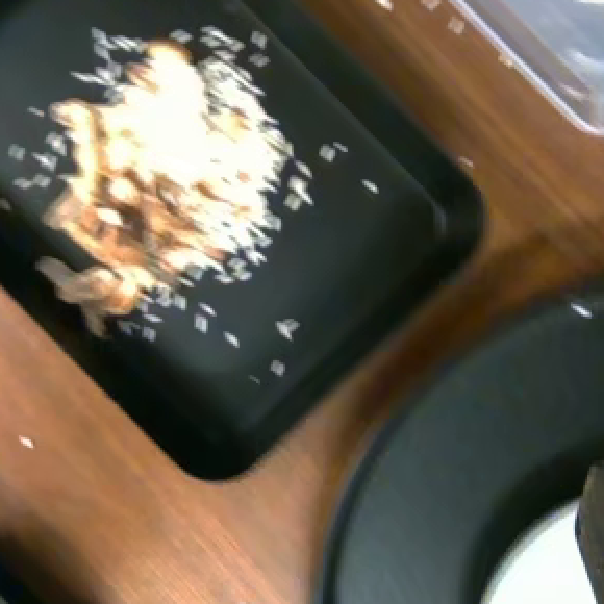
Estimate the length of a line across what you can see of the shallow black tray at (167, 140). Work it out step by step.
Physical size ≈ 19.8 cm
Opposite edges: (12, 292), (299, 11)
Apparent size = √((299 − 12)² + (292 − 11)²) = 402 px
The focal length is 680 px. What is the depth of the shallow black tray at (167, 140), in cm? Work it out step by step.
Distance = focal length × physical size / apparent size = 680 × 19.8 / 402 = 33.5 cm
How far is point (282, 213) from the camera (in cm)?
34.5
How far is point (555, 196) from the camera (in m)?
0.34
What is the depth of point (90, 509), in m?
0.35
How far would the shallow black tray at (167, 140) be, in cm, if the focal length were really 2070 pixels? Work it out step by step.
Distance = focal length × physical size / apparent size = 2070 × 19.8 / 402 = 102.0 cm
